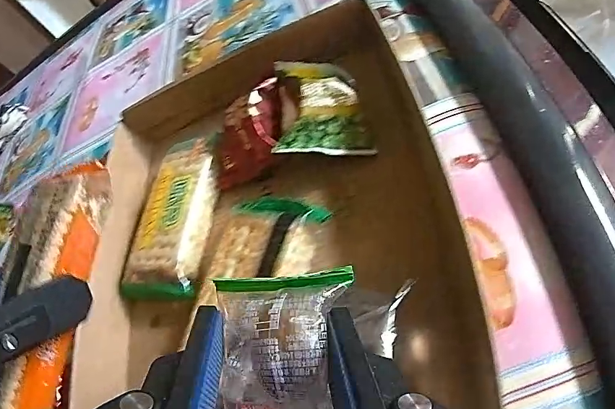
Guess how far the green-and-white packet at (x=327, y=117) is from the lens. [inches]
9.2 in.
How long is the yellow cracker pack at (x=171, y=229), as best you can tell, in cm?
10.7 cm.
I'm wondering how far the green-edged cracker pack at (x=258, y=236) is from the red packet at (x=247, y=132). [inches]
2.6 in.
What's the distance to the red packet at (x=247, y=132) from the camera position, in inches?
9.8 in.
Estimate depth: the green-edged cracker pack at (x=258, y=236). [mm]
216 mm.
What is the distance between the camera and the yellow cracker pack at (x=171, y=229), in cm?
25.3 cm.
